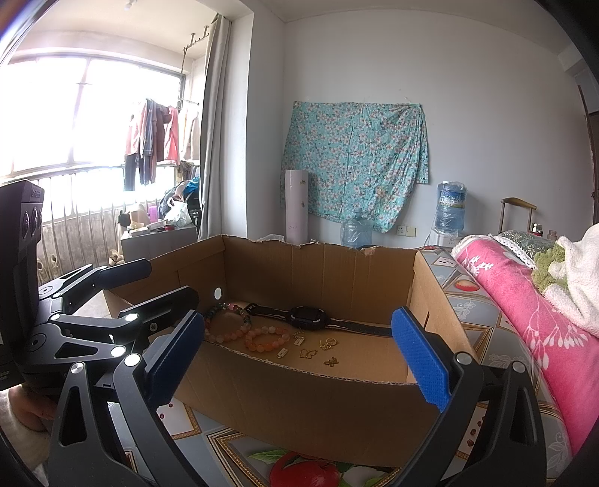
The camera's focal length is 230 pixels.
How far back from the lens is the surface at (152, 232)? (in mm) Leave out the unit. 1327
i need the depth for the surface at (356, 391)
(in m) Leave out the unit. 0.087
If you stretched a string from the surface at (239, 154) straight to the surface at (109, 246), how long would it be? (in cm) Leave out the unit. 170.8
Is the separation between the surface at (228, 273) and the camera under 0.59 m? yes
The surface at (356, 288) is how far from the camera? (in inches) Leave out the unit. 11.9
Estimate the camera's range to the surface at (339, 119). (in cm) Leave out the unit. 187.9
